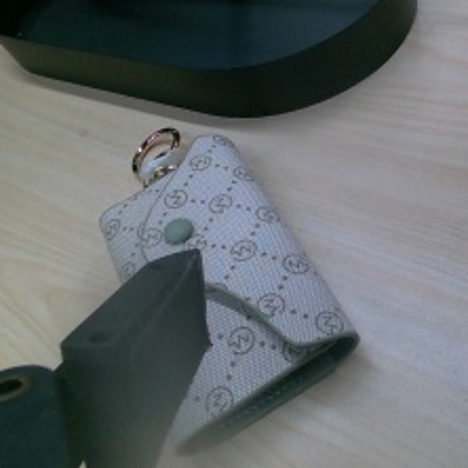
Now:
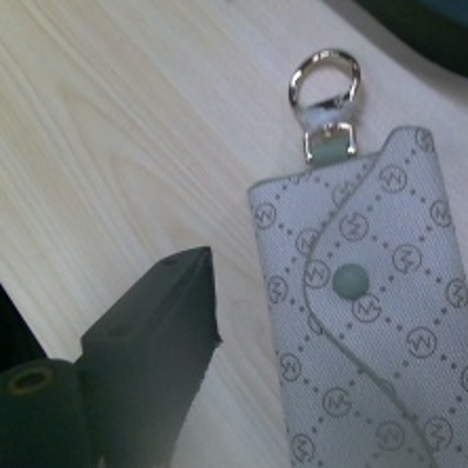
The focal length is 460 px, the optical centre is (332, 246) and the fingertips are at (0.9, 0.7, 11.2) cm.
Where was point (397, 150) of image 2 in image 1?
[200, 147]
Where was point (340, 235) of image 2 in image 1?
[166, 207]
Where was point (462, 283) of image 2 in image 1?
[271, 209]
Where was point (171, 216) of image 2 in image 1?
[44, 284]
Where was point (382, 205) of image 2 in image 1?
[195, 179]
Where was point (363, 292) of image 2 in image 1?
[190, 235]
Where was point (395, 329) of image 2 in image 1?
[220, 249]
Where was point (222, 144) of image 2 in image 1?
[84, 219]
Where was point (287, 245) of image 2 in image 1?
[131, 238]
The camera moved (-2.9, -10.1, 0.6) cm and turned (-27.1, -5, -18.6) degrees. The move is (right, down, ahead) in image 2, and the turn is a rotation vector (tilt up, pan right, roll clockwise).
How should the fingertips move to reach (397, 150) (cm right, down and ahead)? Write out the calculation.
In image 1: (200, 147)
Lens distortion: small
Corrected for the turn = (200, 147) rotated by (27.1, 5, 18.6) degrees = (302, -166)
Disparity in y = -166 - 150 = -316 px
Pixels from centre = -166 - 246 = -412 px
Depth = (focal length * move down - pixels from centre * move ahead) / disparity = (460 * (-10.1) - (-412) * 0.6) / (-316) = (-4646 - (-247.2)) / (-316) = -4398.8 / (-316) = 13.9 cm
Right of the camera = (x - centre x) * depth / focal length = (397 - 332) * 13.9 / 460 = 2.0 cm
Down from the camera = (y - centre y) * depth / focal length = (150 - 246) * 13.9 / 460 = -2.9 cm
Offset = (right, down, depth) - fingertips = (2.0, -2.9, 13.9) - (0.9, 0.7, 11.2) = (1.1, -3.6, 2.7) cm
Is that point where the fingertips would close? no
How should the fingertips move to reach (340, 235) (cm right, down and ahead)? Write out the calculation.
In image 1: (166, 207)
Lens distortion: small
Corrected for the turn = (166, 207) rotated by (27.1, 5, 18.6) degrees = (246, -90)
Disparity in y = -90 - 235 = -325 px
Pixels from centre = -90 - 246 = -336 px
Depth = (focal length * move down - pixels from centre * move ahead) / disparity = (460 * (-10.1) - (-336) * 0.6) / (-325) = (-4646 - (-201.6)) / (-325) = -4444.4 / (-325) = 13.7 cm
Right of the camera = (x - centre x) * depth / focal length = (340 - 332) * 13.7 / 460 = 0.2 cm
Down from the camera = (y - centre y) * depth / focal length = (235 - 246) * 13.7 / 460 = -0.3 cm
Offset = (right, down, depth) - fingertips = (0.2, -0.3, 13.7) - (0.9, 0.7, 11.2) = (-0.7, -1.0, 2.5) cm
Is that point where the fingertips would close? no
